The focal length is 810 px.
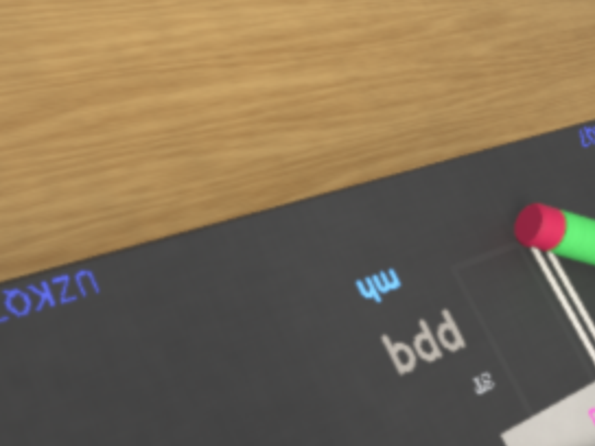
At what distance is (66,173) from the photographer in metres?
1.121

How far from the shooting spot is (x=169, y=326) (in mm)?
222

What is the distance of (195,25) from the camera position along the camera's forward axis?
4.456 ft

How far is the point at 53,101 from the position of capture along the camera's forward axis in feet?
3.817

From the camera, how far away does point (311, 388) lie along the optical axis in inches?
9.24

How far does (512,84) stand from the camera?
5.541 ft

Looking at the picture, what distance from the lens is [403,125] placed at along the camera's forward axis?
1485 millimetres

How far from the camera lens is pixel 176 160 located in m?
1.218

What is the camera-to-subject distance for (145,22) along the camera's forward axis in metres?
1.310
